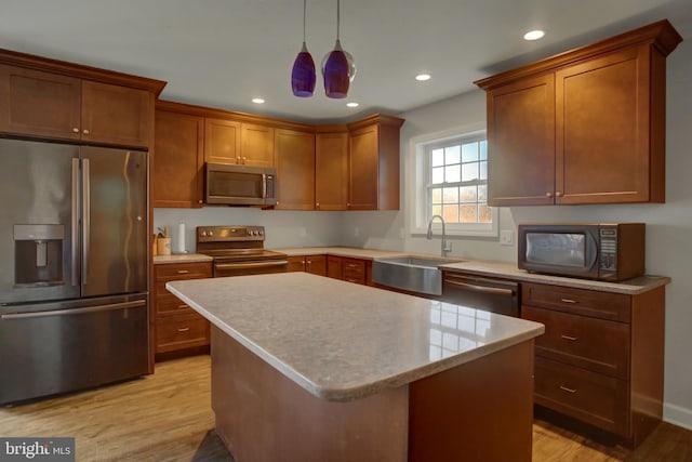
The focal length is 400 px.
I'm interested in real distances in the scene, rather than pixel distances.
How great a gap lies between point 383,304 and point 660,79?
7.22ft

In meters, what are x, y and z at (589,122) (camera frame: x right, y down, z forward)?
(1.51, -0.67, 2.45)

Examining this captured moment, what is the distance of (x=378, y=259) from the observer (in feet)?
11.9

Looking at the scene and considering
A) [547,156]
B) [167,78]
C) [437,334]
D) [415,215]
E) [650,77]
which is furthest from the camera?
[415,215]

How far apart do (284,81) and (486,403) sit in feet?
9.45

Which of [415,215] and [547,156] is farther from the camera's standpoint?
[415,215]

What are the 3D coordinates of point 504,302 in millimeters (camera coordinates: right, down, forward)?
(1049, 472, 2617)

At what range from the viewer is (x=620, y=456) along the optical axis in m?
2.13

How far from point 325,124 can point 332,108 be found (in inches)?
20.2

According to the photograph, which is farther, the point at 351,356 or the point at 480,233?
the point at 480,233

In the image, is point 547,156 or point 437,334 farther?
point 547,156

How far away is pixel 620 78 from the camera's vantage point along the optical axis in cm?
233

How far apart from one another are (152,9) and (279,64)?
95 centimetres

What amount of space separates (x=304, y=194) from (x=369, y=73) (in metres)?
1.79

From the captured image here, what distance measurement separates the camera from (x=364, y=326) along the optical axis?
1.35 m

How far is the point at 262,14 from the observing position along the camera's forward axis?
2.20 m

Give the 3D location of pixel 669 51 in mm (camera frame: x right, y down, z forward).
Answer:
(1942, -1077, 2371)

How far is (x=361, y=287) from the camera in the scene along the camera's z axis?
82.1 inches

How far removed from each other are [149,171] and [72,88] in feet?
2.41

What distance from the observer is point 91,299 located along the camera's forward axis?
2.88 m

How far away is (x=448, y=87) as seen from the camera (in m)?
3.40

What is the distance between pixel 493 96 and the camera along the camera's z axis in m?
2.99

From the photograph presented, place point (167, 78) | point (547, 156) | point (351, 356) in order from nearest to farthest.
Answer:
point (351, 356) → point (547, 156) → point (167, 78)
